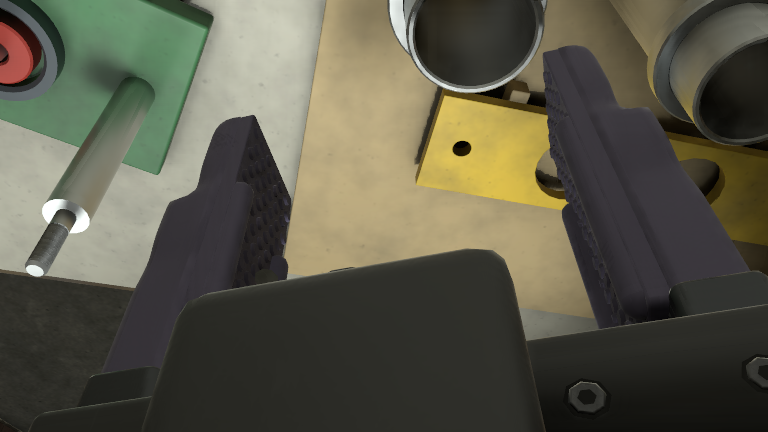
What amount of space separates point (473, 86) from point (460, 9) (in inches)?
2.33

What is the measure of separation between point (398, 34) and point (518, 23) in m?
0.039

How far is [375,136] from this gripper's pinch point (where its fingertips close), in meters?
0.201

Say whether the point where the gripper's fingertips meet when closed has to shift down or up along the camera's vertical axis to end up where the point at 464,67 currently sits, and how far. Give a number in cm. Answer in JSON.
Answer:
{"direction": "up", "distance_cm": 2.9}

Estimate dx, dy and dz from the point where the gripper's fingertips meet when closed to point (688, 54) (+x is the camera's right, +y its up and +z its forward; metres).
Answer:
(0.095, 0.033, 0.053)

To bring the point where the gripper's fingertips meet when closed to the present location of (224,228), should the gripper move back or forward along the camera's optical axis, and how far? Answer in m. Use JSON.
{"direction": "back", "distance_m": 0.035}

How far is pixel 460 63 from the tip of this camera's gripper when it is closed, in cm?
6.7

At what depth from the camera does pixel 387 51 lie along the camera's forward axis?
0.323 m

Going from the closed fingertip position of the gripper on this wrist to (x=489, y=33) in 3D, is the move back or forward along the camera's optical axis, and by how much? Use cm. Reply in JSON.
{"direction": "forward", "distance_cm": 6.7}

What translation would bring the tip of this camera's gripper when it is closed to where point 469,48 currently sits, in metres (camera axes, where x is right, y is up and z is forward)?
(0.024, 0.037, 0.064)

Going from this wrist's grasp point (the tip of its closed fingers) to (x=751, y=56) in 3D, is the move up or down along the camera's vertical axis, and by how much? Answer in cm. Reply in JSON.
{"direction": "up", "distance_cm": 3.9}

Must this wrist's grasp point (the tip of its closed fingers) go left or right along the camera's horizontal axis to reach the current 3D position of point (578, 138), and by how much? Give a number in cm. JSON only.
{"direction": "right", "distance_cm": 3.0}

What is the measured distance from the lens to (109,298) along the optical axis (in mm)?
1668

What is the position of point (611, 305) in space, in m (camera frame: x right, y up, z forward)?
(0.039, -0.015, 0.110)

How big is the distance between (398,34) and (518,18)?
0.040m

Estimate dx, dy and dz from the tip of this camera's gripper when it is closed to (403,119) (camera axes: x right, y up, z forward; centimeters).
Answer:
(0.5, 3.2, 19.2)

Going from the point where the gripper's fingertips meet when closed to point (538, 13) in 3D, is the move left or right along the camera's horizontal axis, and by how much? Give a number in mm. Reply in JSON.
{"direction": "right", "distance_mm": 40}

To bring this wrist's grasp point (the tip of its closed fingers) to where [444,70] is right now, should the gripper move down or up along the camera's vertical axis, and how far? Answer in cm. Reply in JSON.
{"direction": "up", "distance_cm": 2.6}

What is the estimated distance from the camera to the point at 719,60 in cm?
19.6

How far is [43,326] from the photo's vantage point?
1.740 metres
